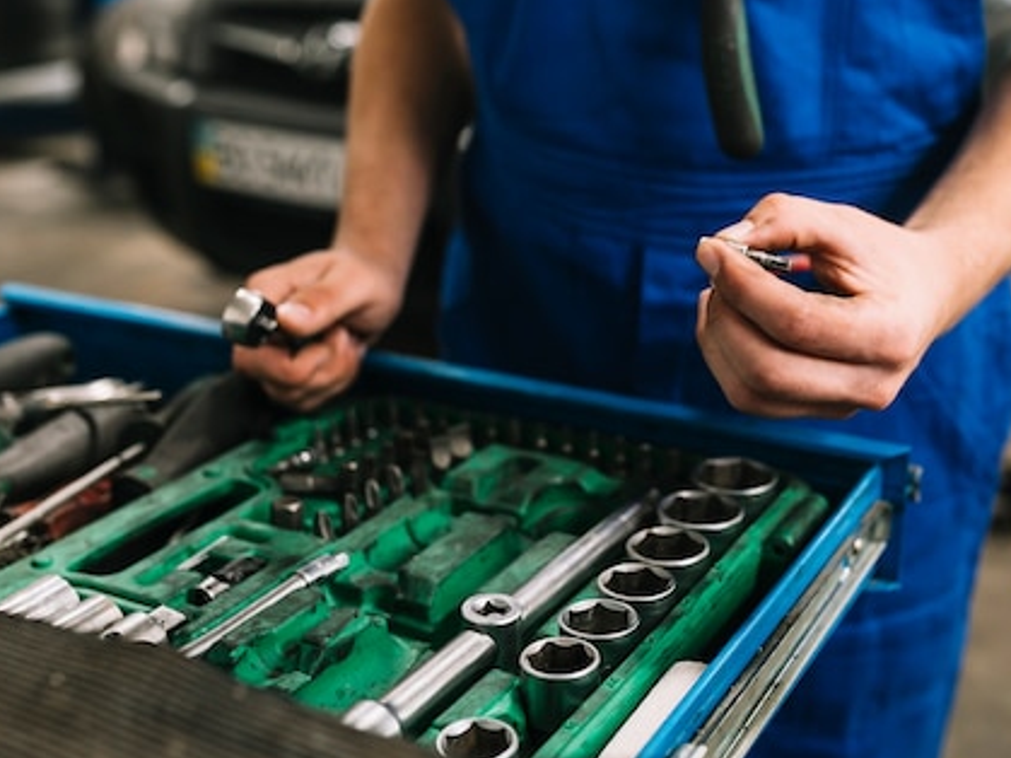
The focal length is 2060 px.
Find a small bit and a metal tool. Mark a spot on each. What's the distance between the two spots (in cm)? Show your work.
Small bit: pixel (770, 257), depth ≈ 82.5 cm
Metal tool: pixel (488, 640), depth ≈ 78.3 cm
Difference across the image ≈ 18.4 cm
Depth difference = 82.5 − 78.3 = 4.2 cm
Distance = √(difference across the image² + depth difference²) = √(18.4² + 4.2²) = 18.9 cm
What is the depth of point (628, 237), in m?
0.993
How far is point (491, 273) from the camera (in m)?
1.095
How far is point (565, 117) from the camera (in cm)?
100.2
